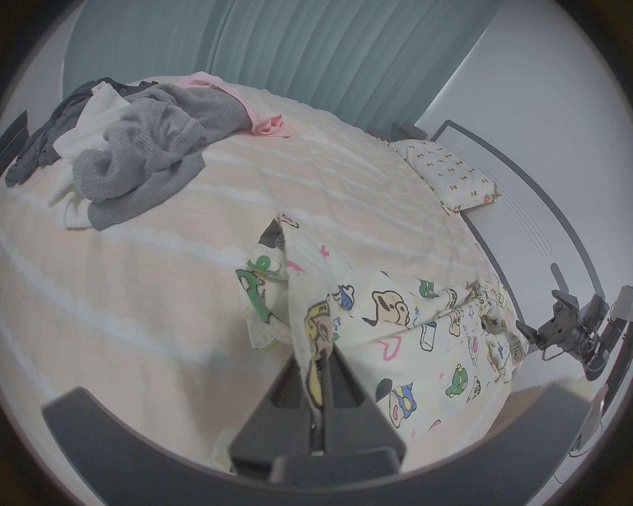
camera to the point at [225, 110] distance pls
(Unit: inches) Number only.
8.0

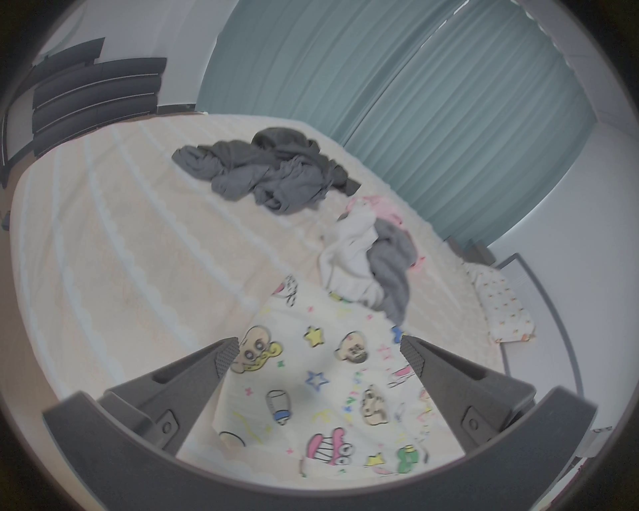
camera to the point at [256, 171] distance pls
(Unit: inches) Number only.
11.1

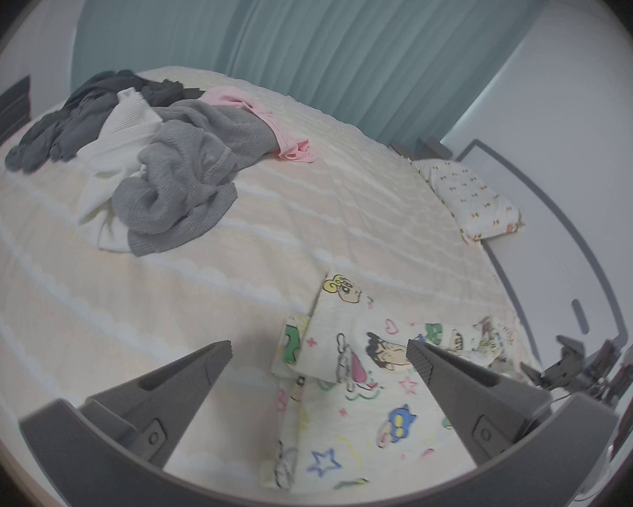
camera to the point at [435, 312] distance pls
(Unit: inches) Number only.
11.1

